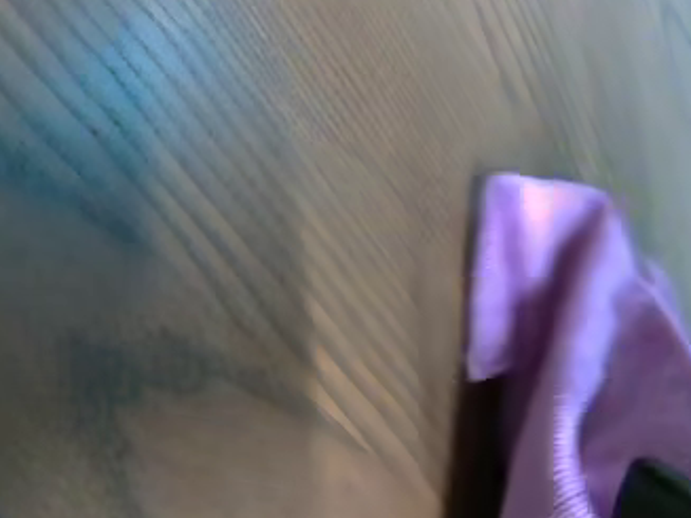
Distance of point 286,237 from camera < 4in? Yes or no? no
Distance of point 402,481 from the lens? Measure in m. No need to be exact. 0.24m
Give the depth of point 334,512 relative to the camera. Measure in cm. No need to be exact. 22cm
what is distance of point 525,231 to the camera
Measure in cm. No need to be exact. 30cm
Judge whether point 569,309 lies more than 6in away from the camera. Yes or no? yes
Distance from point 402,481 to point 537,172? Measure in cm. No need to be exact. 17cm
